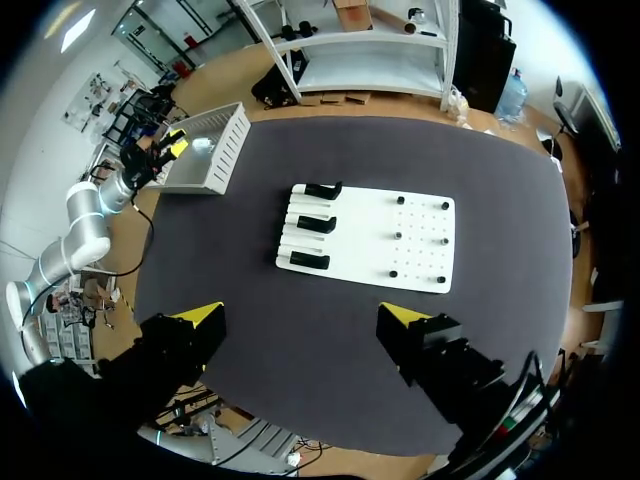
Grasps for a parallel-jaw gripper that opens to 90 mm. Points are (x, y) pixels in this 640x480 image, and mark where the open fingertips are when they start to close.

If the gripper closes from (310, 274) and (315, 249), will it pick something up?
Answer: Yes

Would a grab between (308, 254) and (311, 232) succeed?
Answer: No

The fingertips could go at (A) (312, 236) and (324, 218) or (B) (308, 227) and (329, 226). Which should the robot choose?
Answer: A

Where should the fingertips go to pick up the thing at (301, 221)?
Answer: [[317, 239], [321, 215]]

